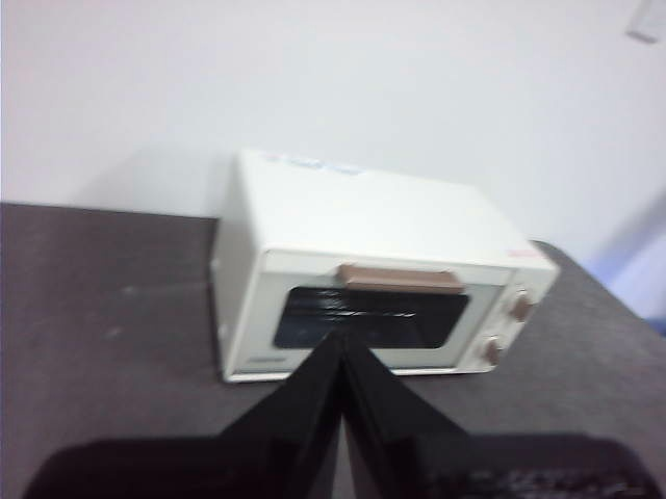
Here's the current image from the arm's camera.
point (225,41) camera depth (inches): 25.4
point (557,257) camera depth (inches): 43.4
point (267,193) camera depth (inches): 19.5
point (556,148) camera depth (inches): 38.4
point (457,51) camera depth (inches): 30.2
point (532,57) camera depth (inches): 32.3
